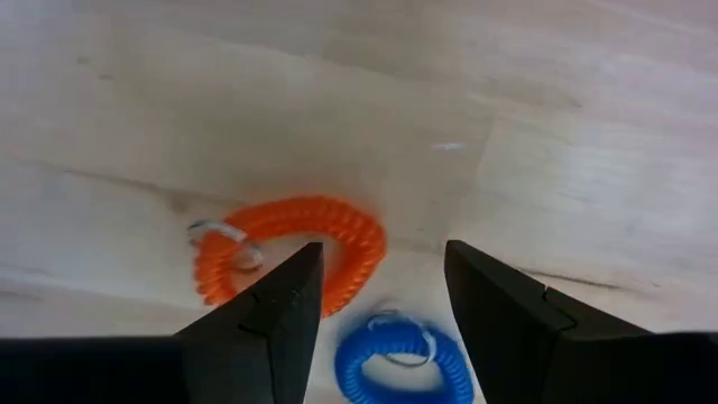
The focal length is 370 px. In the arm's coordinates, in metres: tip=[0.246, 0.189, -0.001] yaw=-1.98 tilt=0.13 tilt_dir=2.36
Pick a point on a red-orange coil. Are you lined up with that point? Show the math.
Red-orange coil: pixel (305, 213)
Where the gripper would land: (391, 243)
Gap right in the picture ~ -0.026 m
Gap up in the picture ~ 0.013 m
Picture right, in the arm's axes = (cos(yaw), sin(yaw)) = (cos(-1.98), sin(-1.98)) = (-0.398, -0.917)
Picture up, in the arm's axes = (-sin(yaw), cos(yaw)) = (0.917, -0.398)
Move = gap right * picture right + gap up * picture up = -0.026 * (-0.398, -0.917) + 0.013 * (0.917, -0.398) = (0.022, 0.019) m
New position = tip + move = (0.246, 0.189) + (0.022, 0.019) = (0.268, 0.208) m
Distance to move = sqrt(0.022**2 + 0.019**2) = 0.029 m
Lined up (within 0.02 m)? 0.029 >= 0.02, so no
